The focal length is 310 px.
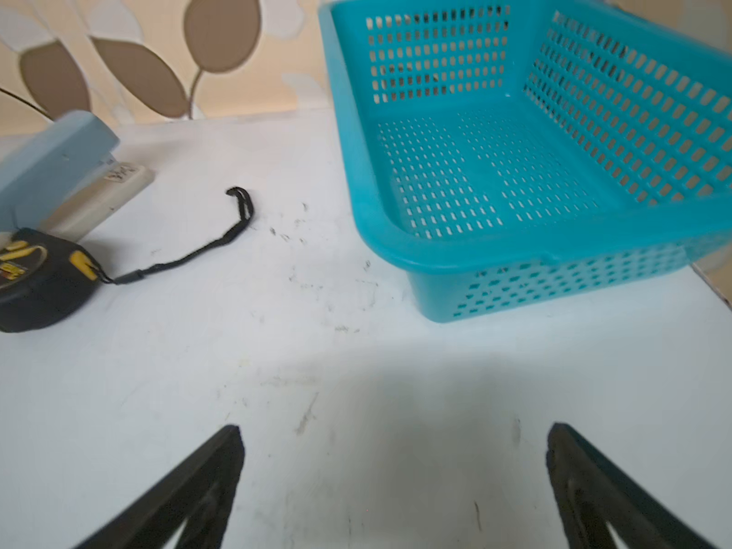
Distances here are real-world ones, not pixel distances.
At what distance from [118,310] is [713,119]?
424mm

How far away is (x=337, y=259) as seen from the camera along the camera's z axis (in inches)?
9.65

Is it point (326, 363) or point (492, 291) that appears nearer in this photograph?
point (492, 291)

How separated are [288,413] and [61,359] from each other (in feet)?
0.512

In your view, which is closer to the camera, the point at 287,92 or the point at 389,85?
the point at 389,85

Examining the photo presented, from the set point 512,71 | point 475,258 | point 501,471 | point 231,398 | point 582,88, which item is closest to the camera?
point 475,258

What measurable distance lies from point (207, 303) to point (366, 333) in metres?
0.118

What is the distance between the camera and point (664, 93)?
0.207 meters

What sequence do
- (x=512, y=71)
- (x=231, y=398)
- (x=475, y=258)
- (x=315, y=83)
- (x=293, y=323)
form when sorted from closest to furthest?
(x=475, y=258), (x=231, y=398), (x=293, y=323), (x=512, y=71), (x=315, y=83)

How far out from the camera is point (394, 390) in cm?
18.0

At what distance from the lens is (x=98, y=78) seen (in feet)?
1.288

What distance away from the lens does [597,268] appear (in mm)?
160

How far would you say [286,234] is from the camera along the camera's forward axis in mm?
268

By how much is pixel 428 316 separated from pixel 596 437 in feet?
0.347

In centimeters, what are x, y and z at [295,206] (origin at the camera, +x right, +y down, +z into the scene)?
(-6.3, -5.9, 28.9)

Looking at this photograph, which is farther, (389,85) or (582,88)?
(389,85)

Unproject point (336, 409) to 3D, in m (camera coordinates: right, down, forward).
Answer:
(-0.015, 0.071, 0.178)

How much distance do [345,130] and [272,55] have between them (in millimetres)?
313

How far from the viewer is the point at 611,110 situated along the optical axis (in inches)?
9.82

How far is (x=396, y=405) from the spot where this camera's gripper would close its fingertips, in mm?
83

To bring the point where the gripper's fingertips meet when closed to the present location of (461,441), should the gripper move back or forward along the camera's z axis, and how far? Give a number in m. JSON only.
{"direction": "forward", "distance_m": 0.065}

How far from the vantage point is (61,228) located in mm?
274

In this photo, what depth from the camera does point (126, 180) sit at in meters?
0.313

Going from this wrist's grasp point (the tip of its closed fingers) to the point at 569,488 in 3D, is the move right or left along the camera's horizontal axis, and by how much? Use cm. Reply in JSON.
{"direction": "right", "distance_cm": 4.7}

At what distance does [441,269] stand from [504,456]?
0.114m

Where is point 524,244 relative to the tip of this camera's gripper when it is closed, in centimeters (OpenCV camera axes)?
(4.8, -5.8, 0.7)

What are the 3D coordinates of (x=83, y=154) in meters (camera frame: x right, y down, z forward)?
(-0.235, -0.095, 0.277)
